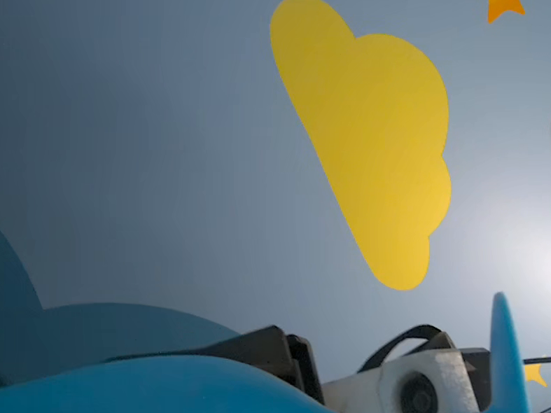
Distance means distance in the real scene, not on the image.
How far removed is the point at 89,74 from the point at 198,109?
0.12m

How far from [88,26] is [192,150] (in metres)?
0.15

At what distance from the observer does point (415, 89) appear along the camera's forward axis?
603 millimetres

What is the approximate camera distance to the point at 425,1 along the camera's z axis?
1.907ft

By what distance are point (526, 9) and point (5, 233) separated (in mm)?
692

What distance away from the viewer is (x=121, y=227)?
68.1 cm

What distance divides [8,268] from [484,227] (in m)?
0.64

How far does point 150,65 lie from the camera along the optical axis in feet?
2.07

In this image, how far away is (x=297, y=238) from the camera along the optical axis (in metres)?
0.66

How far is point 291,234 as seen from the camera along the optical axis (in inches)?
26.04

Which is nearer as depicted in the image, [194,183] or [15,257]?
[194,183]

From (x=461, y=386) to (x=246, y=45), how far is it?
51.9 centimetres

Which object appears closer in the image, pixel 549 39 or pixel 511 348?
pixel 511 348

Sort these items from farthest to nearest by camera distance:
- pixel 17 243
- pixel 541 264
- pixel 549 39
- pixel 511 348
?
pixel 17 243 > pixel 541 264 > pixel 549 39 > pixel 511 348

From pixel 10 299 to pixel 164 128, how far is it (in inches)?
12.28

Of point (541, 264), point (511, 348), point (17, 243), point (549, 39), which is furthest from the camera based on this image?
point (17, 243)

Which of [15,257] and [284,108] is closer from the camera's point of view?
[284,108]

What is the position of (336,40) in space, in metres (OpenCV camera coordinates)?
(0.077, -0.173, 0.602)

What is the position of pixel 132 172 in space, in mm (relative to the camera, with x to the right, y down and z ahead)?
(-169, -30, 663)

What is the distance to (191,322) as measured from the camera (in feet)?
2.31

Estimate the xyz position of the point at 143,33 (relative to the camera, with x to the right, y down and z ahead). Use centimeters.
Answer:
(-13.6, -16.8, 62.4)

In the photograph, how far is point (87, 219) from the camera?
68.2 centimetres

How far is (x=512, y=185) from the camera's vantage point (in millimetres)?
615
